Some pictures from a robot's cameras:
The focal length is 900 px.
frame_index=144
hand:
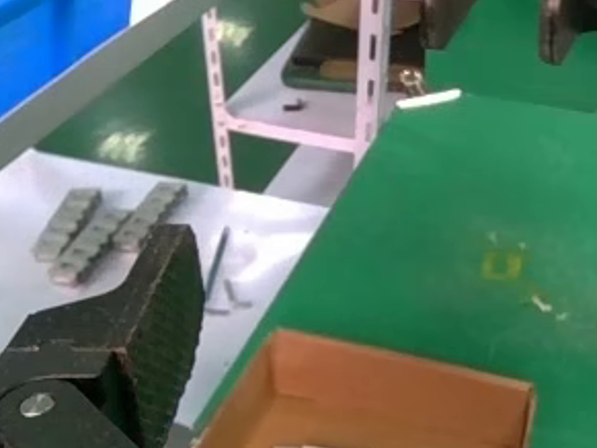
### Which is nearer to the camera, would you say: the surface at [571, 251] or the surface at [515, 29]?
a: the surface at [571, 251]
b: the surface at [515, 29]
a

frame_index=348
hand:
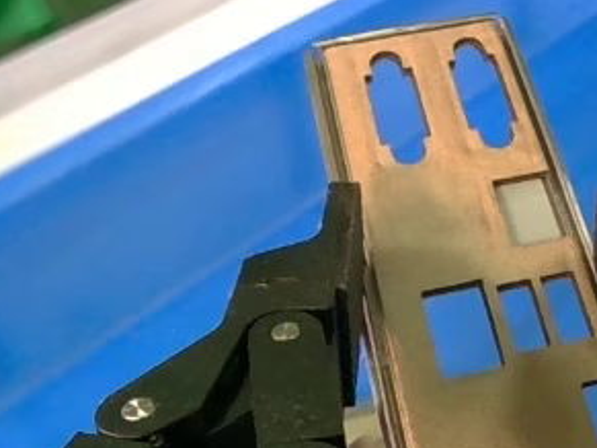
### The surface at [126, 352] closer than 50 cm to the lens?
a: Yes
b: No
a

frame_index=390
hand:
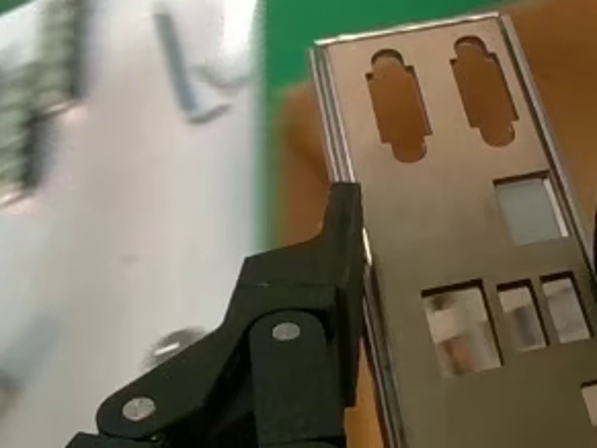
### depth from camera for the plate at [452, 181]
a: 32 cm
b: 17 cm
b

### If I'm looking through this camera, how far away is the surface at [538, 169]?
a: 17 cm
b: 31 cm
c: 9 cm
a

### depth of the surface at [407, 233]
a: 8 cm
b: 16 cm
b

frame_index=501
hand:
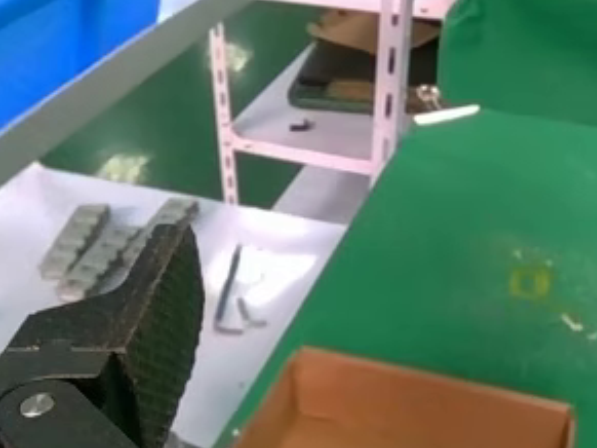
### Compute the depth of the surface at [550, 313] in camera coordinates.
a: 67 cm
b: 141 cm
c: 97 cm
a

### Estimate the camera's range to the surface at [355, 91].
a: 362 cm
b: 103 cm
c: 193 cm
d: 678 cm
c

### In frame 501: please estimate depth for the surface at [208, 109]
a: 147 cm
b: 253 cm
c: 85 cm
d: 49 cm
b

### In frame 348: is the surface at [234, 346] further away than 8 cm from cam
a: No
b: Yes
b

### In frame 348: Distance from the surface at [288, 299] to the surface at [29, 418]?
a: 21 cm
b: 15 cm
a

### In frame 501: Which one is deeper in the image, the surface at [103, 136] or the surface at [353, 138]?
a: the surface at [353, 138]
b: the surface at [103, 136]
b

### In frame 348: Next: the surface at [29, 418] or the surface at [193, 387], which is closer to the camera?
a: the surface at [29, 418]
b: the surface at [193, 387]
b

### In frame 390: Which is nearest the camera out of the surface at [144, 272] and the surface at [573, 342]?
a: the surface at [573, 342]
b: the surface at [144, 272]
a

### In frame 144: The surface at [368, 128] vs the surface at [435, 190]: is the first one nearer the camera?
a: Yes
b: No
b

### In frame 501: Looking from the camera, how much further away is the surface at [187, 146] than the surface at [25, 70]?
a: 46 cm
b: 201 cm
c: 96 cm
b

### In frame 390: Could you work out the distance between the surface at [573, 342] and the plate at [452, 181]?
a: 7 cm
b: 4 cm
b

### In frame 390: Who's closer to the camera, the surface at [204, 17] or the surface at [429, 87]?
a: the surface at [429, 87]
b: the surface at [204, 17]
a

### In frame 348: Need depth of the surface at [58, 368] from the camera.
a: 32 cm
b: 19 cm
a

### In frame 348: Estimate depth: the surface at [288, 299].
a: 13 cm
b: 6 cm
a

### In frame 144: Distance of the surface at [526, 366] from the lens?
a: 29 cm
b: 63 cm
b

